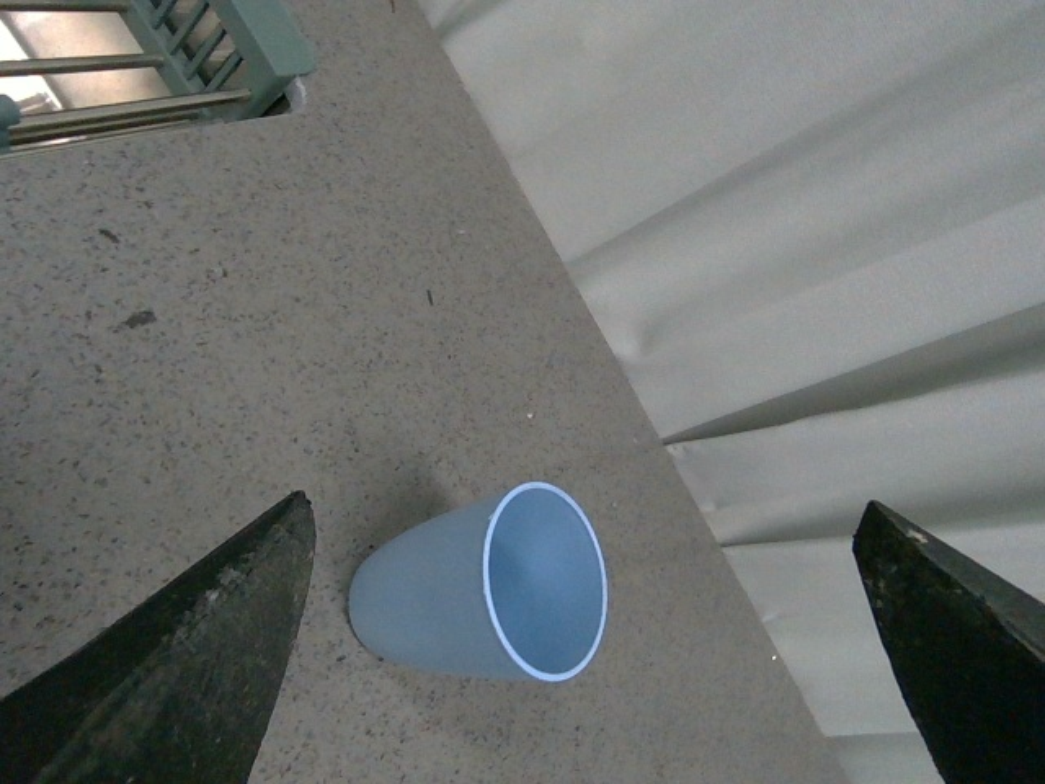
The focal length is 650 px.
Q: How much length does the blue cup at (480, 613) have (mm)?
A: 114 millimetres
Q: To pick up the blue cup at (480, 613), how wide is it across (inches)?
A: 2.7 inches
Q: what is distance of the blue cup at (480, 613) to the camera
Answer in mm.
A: 237 millimetres
